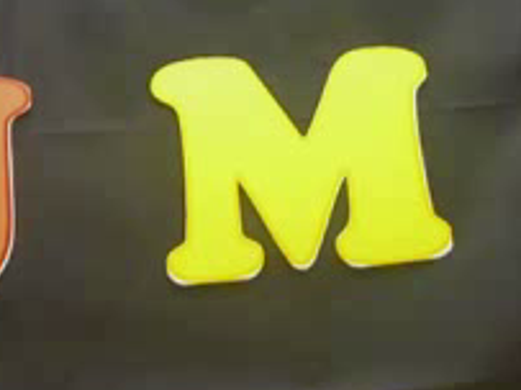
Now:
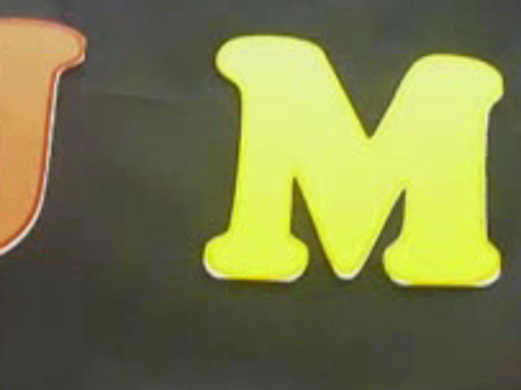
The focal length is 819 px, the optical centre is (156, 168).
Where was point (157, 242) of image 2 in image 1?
[123, 260]
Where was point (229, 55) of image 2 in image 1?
[162, 81]
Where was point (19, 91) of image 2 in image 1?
out of view
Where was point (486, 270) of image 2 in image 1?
[439, 242]
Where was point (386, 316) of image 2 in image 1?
[349, 299]
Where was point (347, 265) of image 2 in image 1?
[303, 256]
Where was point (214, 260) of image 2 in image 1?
[177, 269]
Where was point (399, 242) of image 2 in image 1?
[349, 228]
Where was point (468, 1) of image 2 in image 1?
out of view
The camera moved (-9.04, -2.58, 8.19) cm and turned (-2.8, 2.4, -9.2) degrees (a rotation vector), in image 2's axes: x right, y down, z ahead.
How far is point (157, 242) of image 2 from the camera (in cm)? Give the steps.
In image 1: (123, 260)
Lens distortion: too large to triangulate
Depth by eye ≈ 84.7 cm
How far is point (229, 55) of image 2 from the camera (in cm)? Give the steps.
In image 1: (162, 81)
Lens distortion: too large to triangulate
Depth by eye ≈ 86.8 cm
